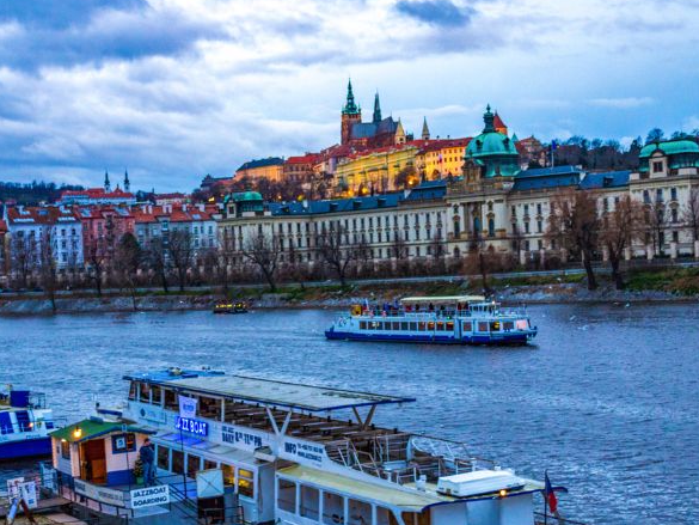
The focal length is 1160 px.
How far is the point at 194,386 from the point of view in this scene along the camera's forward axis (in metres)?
34.9

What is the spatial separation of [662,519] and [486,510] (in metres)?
8.67

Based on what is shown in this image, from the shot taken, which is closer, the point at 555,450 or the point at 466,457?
the point at 466,457

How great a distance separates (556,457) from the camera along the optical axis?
41.0m

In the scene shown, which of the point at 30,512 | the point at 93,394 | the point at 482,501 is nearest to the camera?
the point at 482,501

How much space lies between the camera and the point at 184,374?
39.3 m

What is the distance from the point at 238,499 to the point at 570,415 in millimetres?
23234

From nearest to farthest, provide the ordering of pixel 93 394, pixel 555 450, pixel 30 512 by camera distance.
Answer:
pixel 30 512 < pixel 555 450 < pixel 93 394

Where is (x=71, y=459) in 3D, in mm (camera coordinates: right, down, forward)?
(-8209, 5818, 33742)

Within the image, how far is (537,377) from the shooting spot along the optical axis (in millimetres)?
65077

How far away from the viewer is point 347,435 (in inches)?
1188

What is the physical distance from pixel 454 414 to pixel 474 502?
26.5 meters

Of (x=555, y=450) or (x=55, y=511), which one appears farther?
(x=555, y=450)

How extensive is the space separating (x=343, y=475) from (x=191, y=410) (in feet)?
22.8

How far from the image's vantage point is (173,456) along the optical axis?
3387cm

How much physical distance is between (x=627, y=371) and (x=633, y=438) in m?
20.0

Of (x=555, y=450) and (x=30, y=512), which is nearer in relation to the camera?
(x=30, y=512)

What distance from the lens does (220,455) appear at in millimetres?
31942

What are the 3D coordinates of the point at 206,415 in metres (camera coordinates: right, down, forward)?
(-4.24, 4.53, 34.06)

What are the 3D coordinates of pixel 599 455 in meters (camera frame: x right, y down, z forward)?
(8.80, 6.80, 41.13)

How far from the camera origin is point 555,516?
26.0 meters

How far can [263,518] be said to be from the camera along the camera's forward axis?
3016 cm

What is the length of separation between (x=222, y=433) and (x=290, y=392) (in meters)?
2.26
